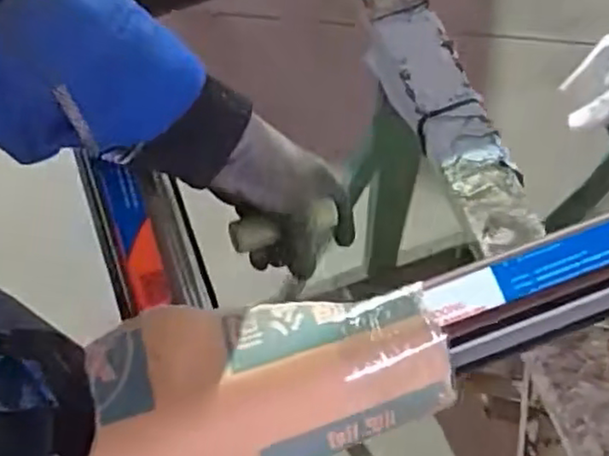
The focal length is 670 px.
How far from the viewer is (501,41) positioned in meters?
1.630

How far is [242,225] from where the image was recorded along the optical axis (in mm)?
521

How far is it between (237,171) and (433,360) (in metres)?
0.191

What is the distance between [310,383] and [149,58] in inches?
9.09

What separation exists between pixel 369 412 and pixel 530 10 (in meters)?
1.369

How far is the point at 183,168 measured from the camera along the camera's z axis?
18.97 inches

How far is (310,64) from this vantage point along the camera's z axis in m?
1.700

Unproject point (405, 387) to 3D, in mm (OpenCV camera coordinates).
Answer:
(71, 110, 456)

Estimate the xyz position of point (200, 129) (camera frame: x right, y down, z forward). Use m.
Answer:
(-0.069, -0.065, 0.463)

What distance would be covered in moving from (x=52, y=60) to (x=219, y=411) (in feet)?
0.759

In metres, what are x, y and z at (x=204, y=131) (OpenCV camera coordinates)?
(-0.066, -0.064, 0.464)

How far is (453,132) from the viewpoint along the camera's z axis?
63.7 centimetres

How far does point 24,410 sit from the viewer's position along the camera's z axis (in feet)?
1.707

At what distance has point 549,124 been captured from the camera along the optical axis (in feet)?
5.329

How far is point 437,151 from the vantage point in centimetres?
63.7

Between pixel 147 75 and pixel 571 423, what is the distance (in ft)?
1.410

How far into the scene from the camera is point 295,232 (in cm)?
51.0

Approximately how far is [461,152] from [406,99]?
0.248 feet
